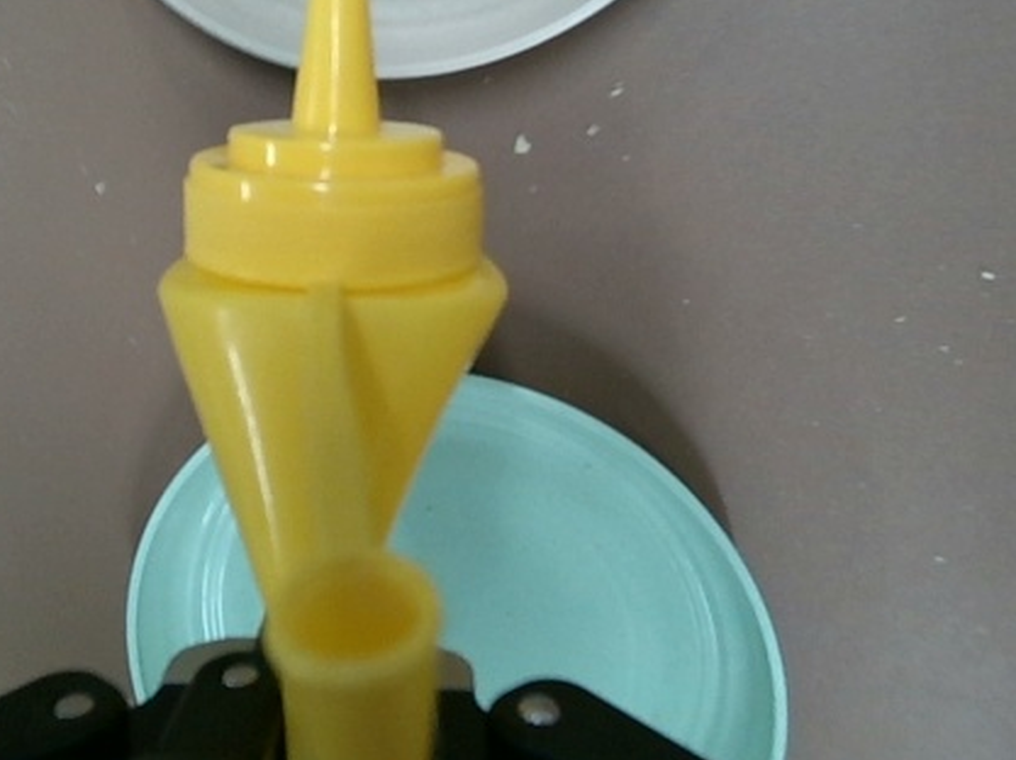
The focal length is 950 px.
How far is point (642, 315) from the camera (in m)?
0.27
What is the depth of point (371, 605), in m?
0.12
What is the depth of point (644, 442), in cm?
27.4
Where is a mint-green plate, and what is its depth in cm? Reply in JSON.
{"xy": [583, 571], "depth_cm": 28.1}
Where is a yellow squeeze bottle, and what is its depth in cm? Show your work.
Position in the image: (335, 295)
Opposite edges: (196, 401), (489, 327)
Size in the image = sqrt((489 - 196)^2 + (401 - 327)^2) = 302 px
Real size ≈ 3.9 cm
Distance = focal length * real size / size in the image = 950 * 3.9 / 302 = 12.3 cm
